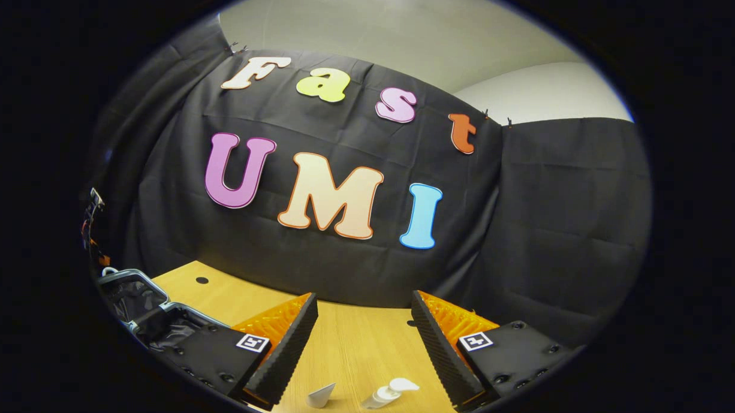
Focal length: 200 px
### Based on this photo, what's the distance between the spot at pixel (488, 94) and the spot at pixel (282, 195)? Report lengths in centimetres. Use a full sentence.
Taking depth into account, the spot at pixel (488, 94) and the spot at pixel (282, 195) are 242.2 centimetres apart.

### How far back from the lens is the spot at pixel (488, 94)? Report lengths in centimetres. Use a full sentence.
From the lens, the spot at pixel (488, 94) is about 152.6 centimetres away.

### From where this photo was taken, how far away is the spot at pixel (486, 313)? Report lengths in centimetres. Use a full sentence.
The distance between the lens and the spot at pixel (486, 313) is 73.0 centimetres.

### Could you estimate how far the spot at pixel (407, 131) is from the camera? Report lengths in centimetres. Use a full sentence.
The distance between the lens and the spot at pixel (407, 131) is 80.4 centimetres.

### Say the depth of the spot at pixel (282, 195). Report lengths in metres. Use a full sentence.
Relative to the camera, the spot at pixel (282, 195) sits at a depth of 0.637 metres.

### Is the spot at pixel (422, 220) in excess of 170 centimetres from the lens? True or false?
false

